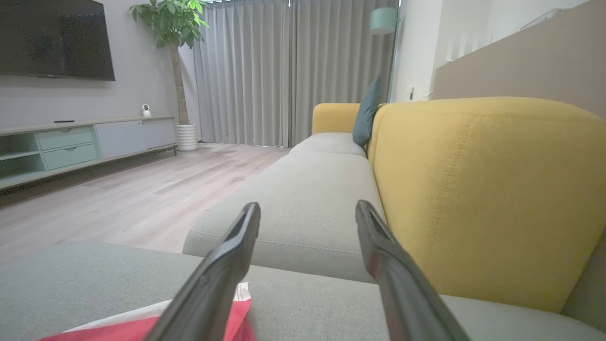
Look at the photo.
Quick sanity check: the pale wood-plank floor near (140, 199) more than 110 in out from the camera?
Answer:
nope
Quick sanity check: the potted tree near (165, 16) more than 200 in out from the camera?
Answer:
nope
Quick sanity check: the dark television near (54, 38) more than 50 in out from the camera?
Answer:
yep
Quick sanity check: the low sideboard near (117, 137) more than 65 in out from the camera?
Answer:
yep
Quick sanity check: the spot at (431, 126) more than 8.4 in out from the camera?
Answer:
yep
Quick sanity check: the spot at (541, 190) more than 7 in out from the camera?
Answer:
yep
